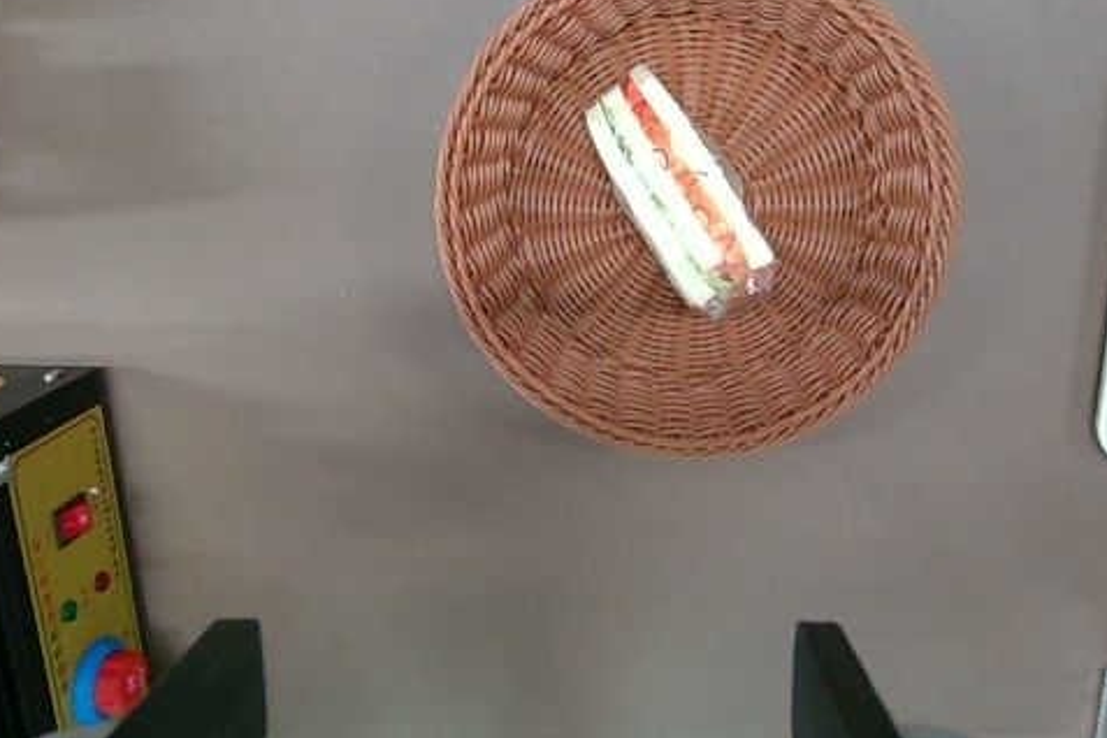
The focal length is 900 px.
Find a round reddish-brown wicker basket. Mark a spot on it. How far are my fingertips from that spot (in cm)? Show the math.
Where the fingertips would meet: at (536, 634), depth ≈ 16.3 cm
Round reddish-brown wicker basket: at (548, 321), depth ≈ 56.6 cm
Ahead = object depth − fingertip depth = 56.6 − 16.3 = 40.3 cm
Right of the fingertips ≈ -2.2 cm
Down from the fingertips ≈ -6.8 cm
Total distance = √(ahead² + right² + down²) = √(40.3² + (-2.2)² + (-6.8)²) = 40.9 cm
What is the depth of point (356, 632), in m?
0.659
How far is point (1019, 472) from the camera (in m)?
0.595
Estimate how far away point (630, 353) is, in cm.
57.3
